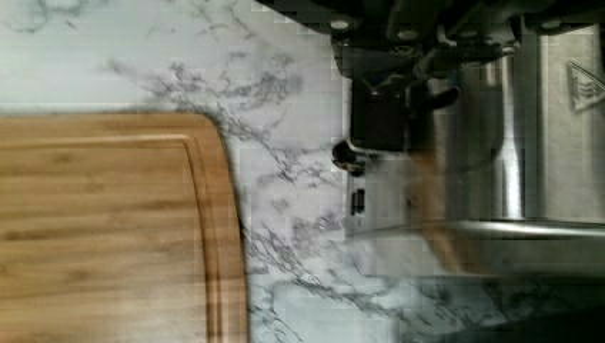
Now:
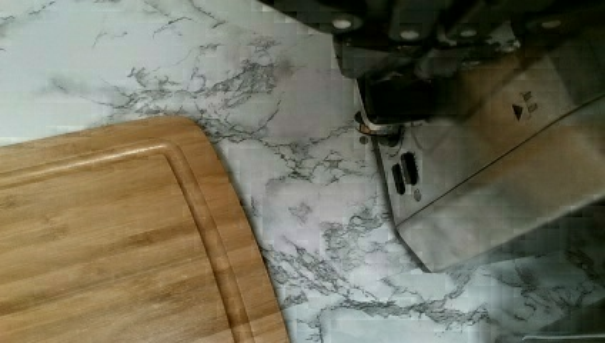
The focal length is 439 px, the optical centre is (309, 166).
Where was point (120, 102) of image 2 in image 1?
[159, 89]
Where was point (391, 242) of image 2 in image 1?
[344, 243]
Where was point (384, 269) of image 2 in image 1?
[332, 262]
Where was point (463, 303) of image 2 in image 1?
[385, 301]
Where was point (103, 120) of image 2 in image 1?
[143, 104]
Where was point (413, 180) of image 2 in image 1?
[359, 210]
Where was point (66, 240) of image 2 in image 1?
[102, 194]
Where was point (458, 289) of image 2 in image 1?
[385, 290]
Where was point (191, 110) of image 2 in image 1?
[213, 107]
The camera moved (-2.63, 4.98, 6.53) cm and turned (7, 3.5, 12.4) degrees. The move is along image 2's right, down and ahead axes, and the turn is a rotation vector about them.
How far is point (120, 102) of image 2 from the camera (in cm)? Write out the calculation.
Match in image 1: (159, 89)
Lens distortion: small
With the camera's turn undone = (159, 89) rotated by (-7, -3.5, -12.4) degrees = (123, 179)
Shift in y = 179 − 102 = 77 px
Pixels from centre = 179 − 166 = 13 px
Depth = (focal length × move down − pixels from centre × move ahead) ÷ shift = (439 × 4.98 − 13 × 6.53) ÷ 77 = (2186.22 − 84.89) ÷ 77 = 2101.33 ÷ 77 = 27.3 cm
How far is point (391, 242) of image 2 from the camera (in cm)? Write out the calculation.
Match in image 1: (344, 243)
Lens distortion: small
With the camera's turn undone = (344, 243) rotated by (-7, -3.5, -12.4) degrees = (340, 292)
Shift in x = 340 − 391 = -51 px
Pixels from centre = 340 − 309 = 31 px
Depth = (focal length × move right − pixels from centre × move ahead) ÷ shift = (439 × (-2.63) − 31 × 6.53) ÷ (-51) = (-1154.57 − 202.43) ÷ (-51) = -1357 ÷ (-51) = 26.6 cm
